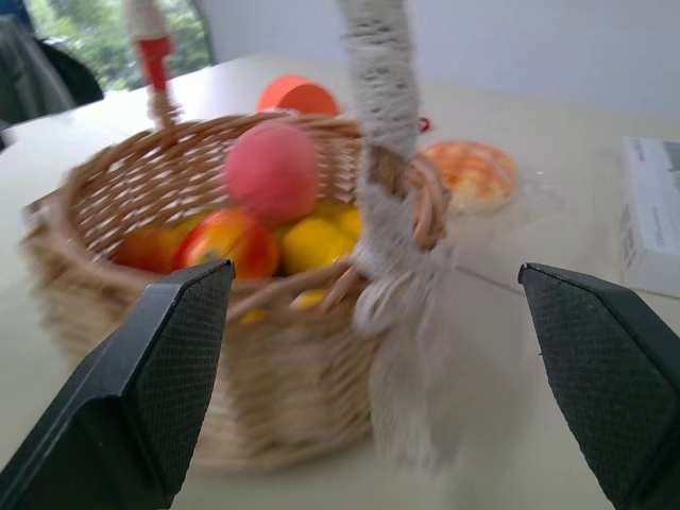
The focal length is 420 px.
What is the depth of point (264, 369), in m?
0.146
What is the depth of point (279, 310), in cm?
13.3
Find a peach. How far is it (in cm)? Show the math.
Position in the image: (273, 170)
Edge pixels: (235, 140), (316, 200)
Size in the image = sqrt((316 - 235)^2 + (200 - 140)^2) = 101 px
Real size ≈ 6.2 cm
Depth = focal length * real size / size in the image = 420 * 6.2 / 101 = 25.8 cm
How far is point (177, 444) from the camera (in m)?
0.069
